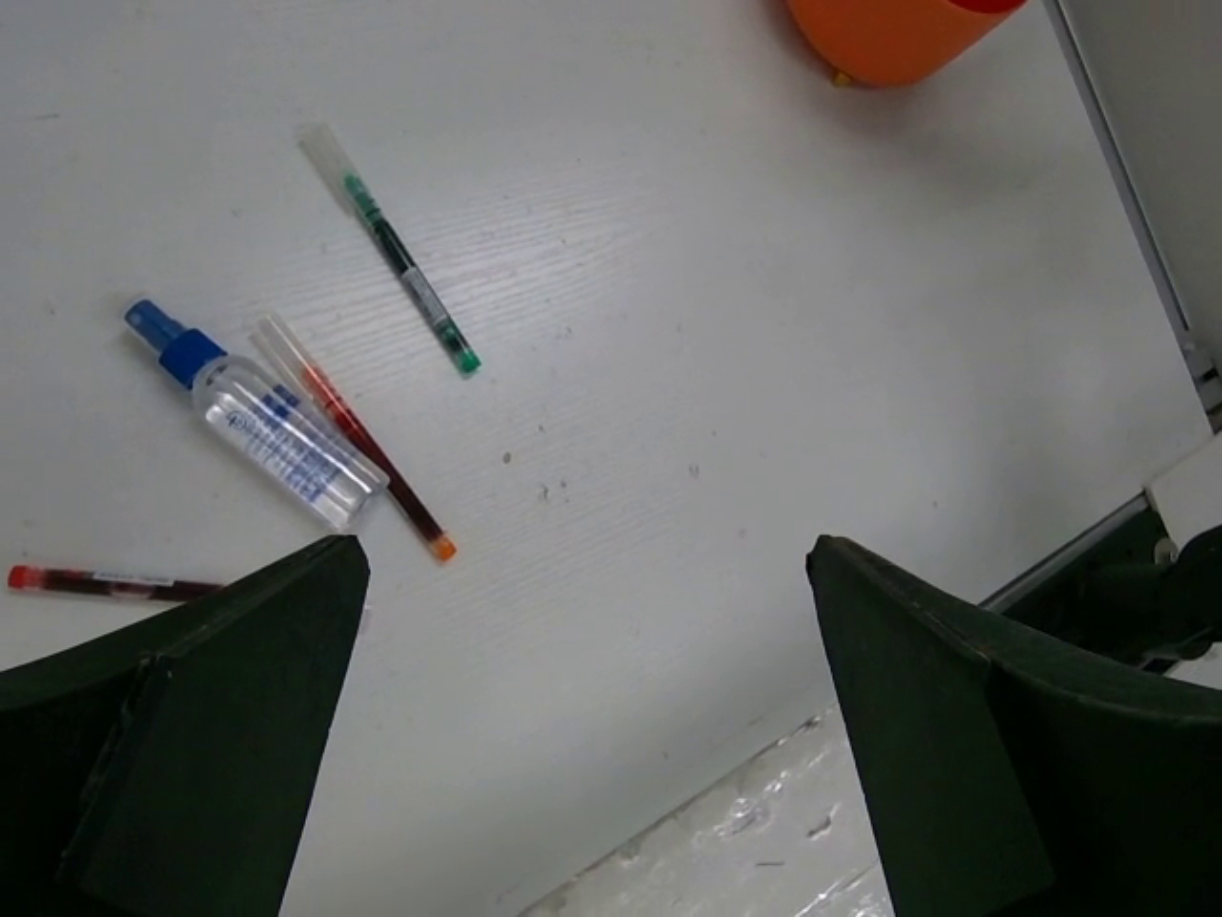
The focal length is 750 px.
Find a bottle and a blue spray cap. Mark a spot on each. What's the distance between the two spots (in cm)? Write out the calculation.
Bottle: pixel (243, 405), depth: about 32.2 cm
Blue spray cap: pixel (184, 348), depth: about 31.3 cm
Difference across the image: about 3.2 cm
Depth difference = 32.2 - 31.3 = 0.9 cm
Distance = sqrt(difference across the image^2 + depth difference^2) = sqrt(3.2^2 + 0.9^2) = 3.3 cm
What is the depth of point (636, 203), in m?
0.43
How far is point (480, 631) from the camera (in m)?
0.37
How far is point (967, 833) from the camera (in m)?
0.09
